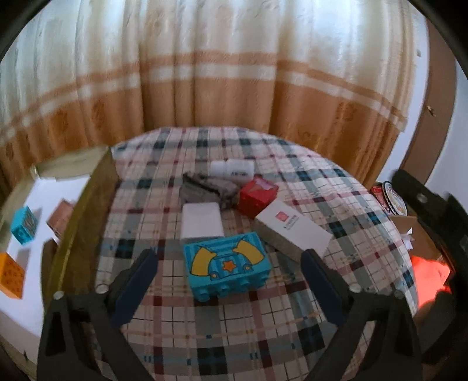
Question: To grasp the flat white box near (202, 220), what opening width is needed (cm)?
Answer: 3.7 centimeters

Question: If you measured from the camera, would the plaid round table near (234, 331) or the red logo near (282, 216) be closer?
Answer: The plaid round table is the nearer one.

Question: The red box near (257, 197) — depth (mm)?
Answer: Approximately 185 millimeters.

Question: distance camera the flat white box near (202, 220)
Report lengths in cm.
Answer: I'd say 16.4 centimeters.

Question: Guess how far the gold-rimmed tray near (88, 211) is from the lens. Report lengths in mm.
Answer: Estimated at 136 millimeters.

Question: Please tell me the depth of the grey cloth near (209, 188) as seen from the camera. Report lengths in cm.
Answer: 18.7 centimeters, roughly.

